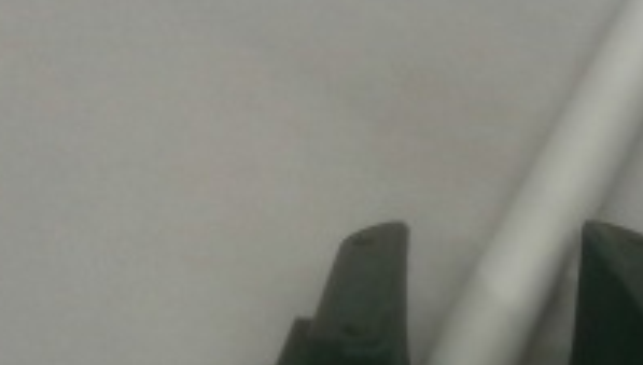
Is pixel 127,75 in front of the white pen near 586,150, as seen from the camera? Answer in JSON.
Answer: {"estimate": false}
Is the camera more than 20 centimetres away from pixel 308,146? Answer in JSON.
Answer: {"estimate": false}
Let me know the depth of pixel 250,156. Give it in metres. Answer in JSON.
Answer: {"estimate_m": 0.129}
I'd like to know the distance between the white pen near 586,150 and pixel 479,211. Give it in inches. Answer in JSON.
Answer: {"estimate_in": 0.8}
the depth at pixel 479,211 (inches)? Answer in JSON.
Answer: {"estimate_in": 4.6}
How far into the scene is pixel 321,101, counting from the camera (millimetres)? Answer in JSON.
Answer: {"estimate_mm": 131}
